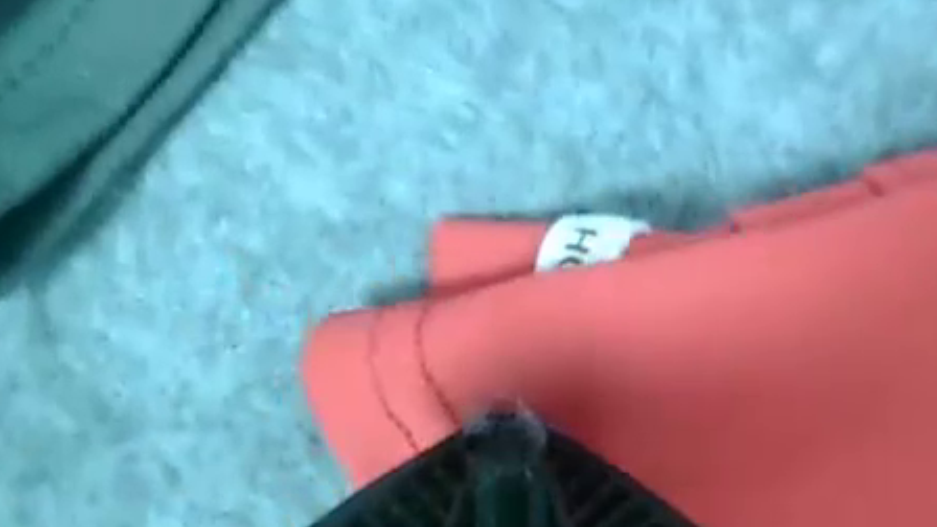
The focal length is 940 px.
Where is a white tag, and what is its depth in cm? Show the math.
Location: (578, 241)
Opposite edges: (541, 245), (649, 230)
Size in pixels = √((649 − 541)² + (245 − 230)²) = 109 px
Actual size ≈ 1.4 cm
Depth = focal length × actual size / size in pixels = 940 × 1.4 / 109 = 12.1 cm
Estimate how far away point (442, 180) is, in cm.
12.0
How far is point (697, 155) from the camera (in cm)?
11.8
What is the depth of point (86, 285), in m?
0.124
